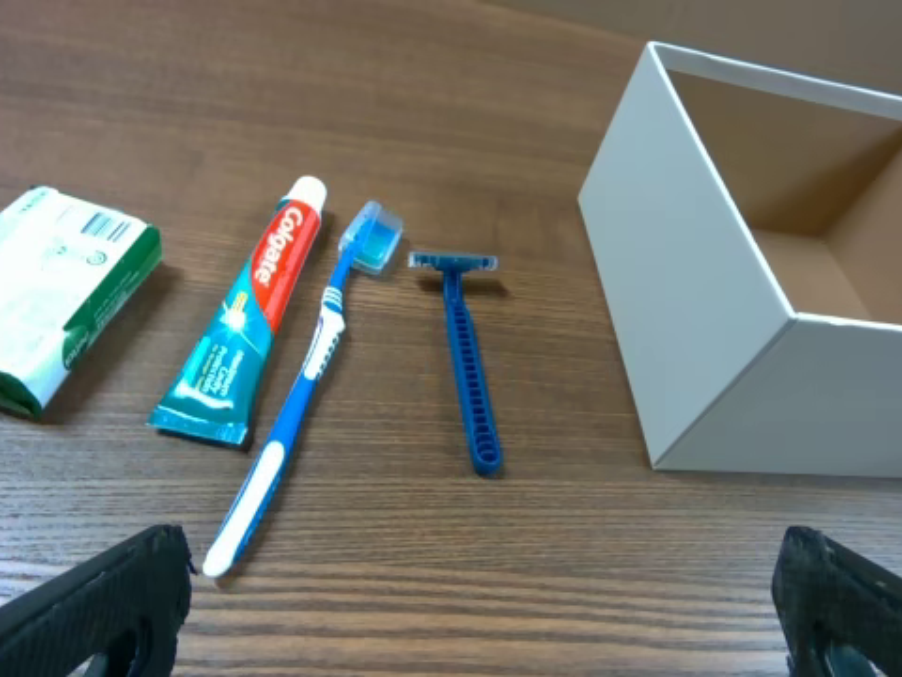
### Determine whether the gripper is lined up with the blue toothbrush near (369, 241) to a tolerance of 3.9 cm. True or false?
false

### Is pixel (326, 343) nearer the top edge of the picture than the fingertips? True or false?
True.

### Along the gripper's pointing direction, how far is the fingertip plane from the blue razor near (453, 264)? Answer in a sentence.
I'd say 21.1 cm.

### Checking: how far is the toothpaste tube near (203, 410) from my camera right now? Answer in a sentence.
The depth is 22.2 cm.

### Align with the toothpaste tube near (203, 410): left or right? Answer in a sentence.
The answer is left.

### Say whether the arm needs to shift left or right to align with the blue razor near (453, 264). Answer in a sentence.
The answer is left.

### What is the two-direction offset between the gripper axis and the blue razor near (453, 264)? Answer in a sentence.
Move 1.6 cm left and 2.5 cm down.

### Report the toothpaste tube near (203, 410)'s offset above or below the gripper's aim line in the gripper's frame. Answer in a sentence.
Move the gripper 4.9 cm down.

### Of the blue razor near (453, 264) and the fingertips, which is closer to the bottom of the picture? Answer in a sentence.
The fingertips are closer to the bottom edge than the blue razor near (453, 264).

